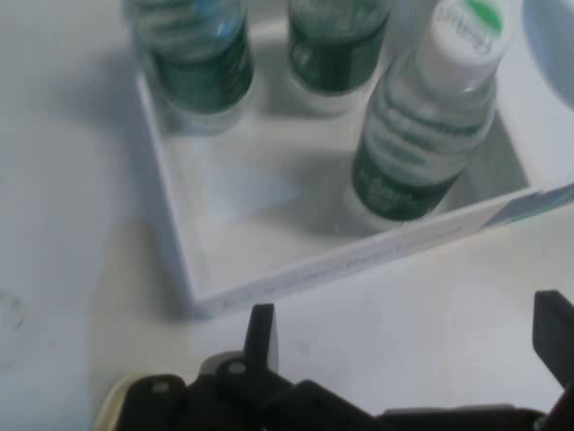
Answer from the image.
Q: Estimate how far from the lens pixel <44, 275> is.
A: 0.389 m
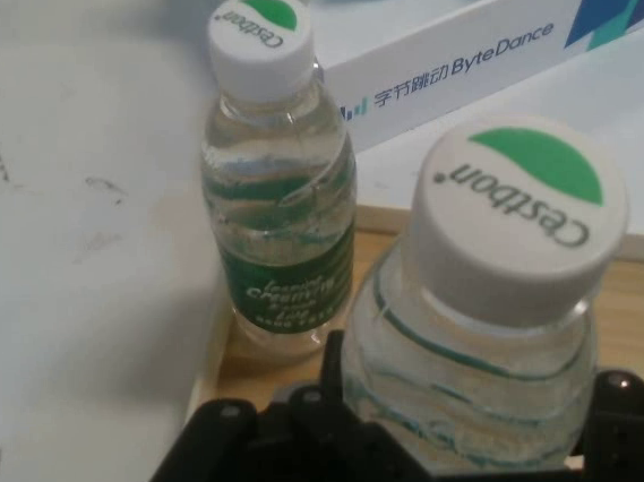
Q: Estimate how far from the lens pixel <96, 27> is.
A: 0.484 m
